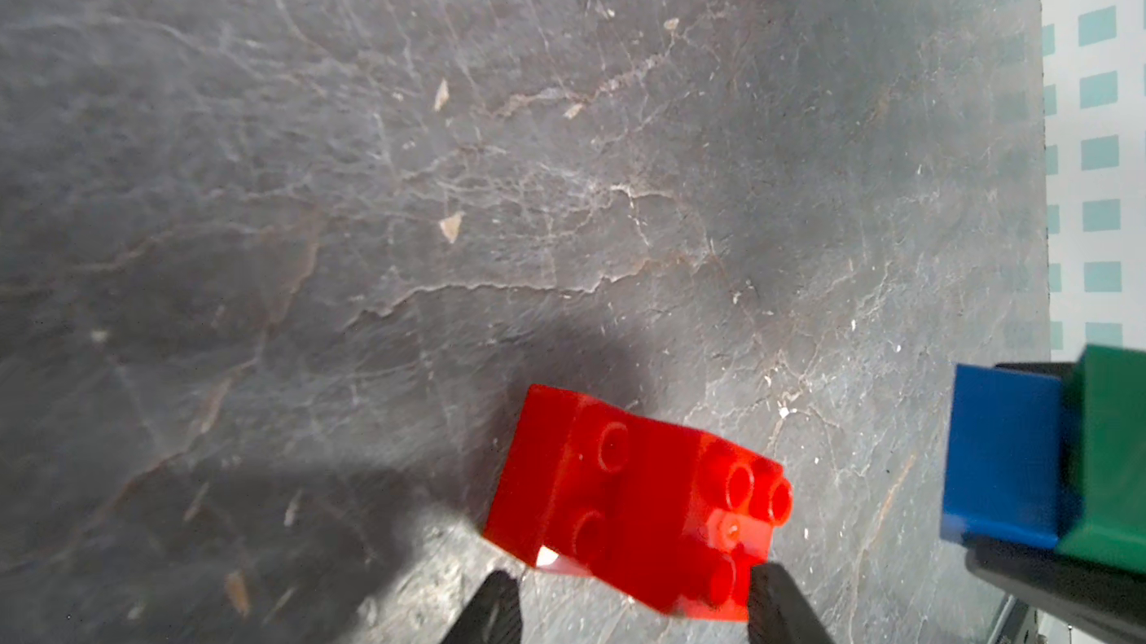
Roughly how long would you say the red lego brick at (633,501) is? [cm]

6.0

